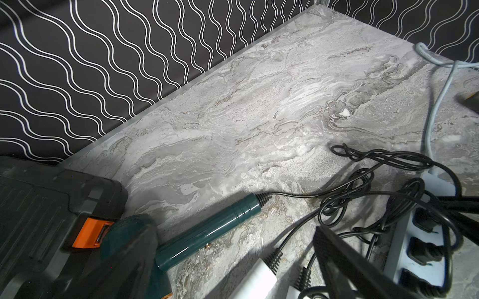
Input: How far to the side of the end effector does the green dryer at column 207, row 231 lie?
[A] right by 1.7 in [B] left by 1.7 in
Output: [B] left by 1.7 in
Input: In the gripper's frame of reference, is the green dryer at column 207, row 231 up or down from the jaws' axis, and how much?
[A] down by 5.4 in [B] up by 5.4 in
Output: [A] down by 5.4 in
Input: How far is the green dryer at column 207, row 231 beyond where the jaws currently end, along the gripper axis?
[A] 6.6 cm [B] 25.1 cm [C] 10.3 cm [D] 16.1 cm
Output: [C] 10.3 cm
